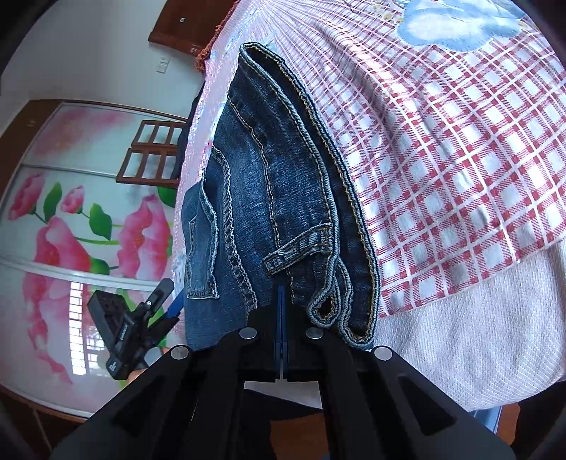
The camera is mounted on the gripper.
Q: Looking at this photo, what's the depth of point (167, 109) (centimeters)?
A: 173.0 cm
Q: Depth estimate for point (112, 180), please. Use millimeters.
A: 1266 mm
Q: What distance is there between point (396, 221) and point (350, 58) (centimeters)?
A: 12.9 cm
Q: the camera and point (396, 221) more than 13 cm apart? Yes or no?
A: no
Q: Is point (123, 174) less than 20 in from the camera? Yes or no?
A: no
